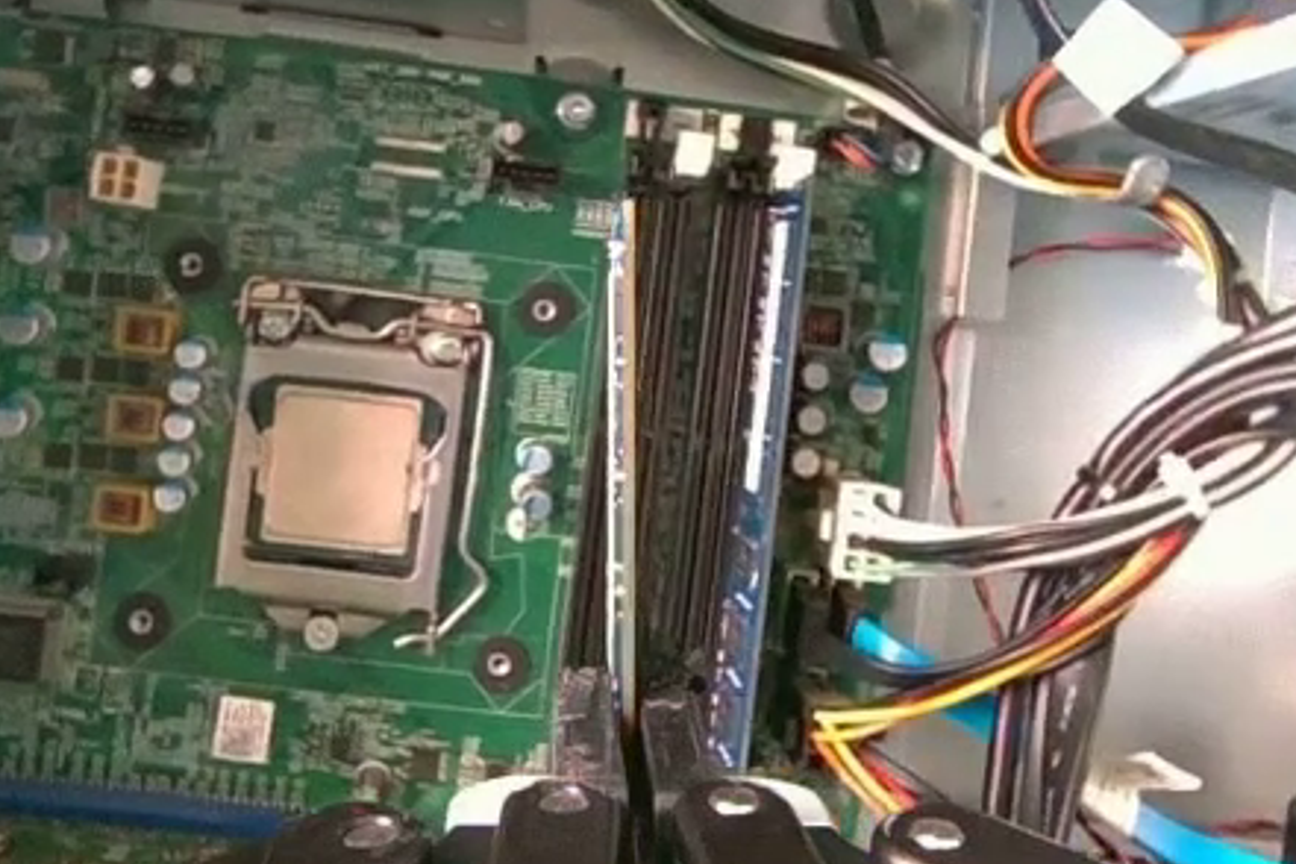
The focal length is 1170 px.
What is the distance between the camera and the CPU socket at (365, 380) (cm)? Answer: Close to 24.1cm.
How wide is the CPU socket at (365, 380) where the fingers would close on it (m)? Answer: I'd say 0.049m.
